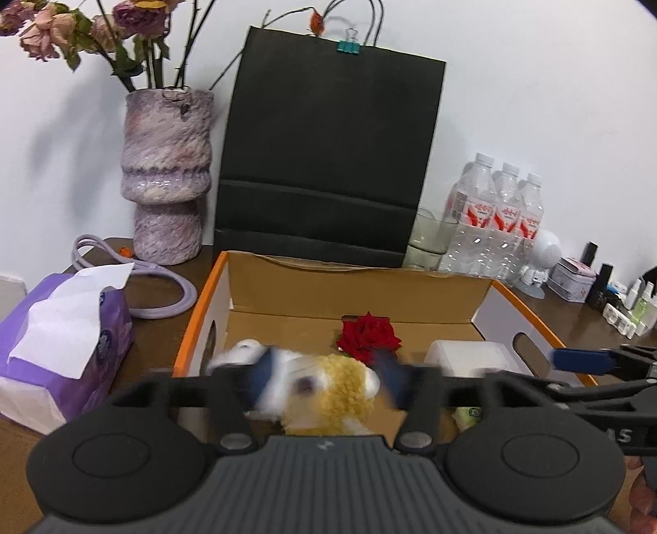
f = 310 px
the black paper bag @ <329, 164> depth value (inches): 13.9
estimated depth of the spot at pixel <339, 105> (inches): 12.8
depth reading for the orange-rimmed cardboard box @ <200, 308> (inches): 8.1
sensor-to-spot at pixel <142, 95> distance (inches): 10.6
